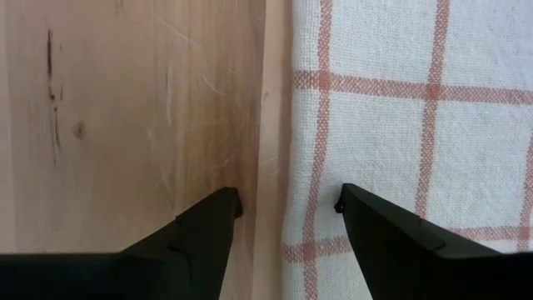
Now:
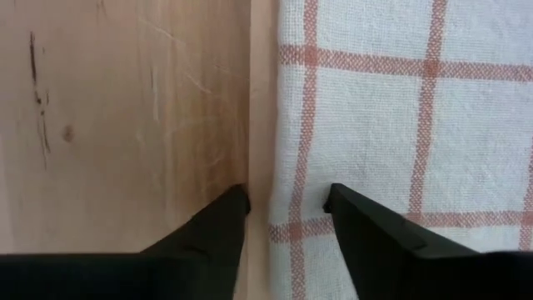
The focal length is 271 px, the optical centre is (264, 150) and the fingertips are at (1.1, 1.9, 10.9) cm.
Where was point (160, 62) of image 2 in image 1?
[175, 64]
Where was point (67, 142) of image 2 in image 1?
[77, 138]
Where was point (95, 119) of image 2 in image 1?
[107, 117]
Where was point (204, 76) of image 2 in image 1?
[218, 78]
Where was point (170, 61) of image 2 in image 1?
[186, 63]
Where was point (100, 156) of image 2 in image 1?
[110, 153]
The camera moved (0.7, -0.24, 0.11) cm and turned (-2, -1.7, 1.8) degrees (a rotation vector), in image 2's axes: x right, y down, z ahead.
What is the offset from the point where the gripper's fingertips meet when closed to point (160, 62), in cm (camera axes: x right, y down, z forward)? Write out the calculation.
In image 1: (175, 64)
Lens distortion: small
Corrected for the turn = (175, 64) rotated by (2, 1.7, -1.8) degrees = (180, 57)
Shift in x = 180 - 160 = 20 px
Pixels from centre = 180 - 264 = -84 px
Depth = (focal length * move right - pixels from centre * move ahead) / shift = (271 * 0.7 - (-84) * 0.11) / 20 = (189.7 - (-9.24)) / 20 = 198.94 / 20 = 9.9 cm
Right of the camera = (x - centre x) * depth / focal length = (160 - 264) * 9.9 / 271 = -3.8 cm
Down from the camera = (y - centre y) * depth / focal length = (62 - 150) * 9.9 / 271 = -3.2 cm
From the fingertips = (right, down, depth) - fingertips = (-3.8, -3.2, 9.9) - (1.1, 1.9, 10.9) = (-4.9, -5.1, -1.0) cm
Would closing now pinch that exact spot? no
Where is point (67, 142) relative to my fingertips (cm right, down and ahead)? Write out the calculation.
In image 1: (77, 138)
Lens distortion: small
Corrected for the turn = (77, 138) rotated by (2, 1.7, -1.8) degrees = (88, 134)
Shift in x = 88 - 67 = 21 px
Pixels from centre = 88 - 264 = -176 px
Depth = (focal length * move right - pixels from centre * move ahead) / shift = (271 * 0.7 - (-176) * 0.11) / 21 = (189.7 - (-19.36)) / 21 = 209.06 / 21 = 10.0 cm
Right of the camera ~ -7.4 cm
Down from the camera ~ -0.3 cm
From the fingertips = (right, down, depth) - fingertips = (-7.4, -0.3, 10.0) - (1.1, 1.9, 10.9) = (-8.5, -2.2, -0.9) cm
Would closing now pinch that exact spot? no
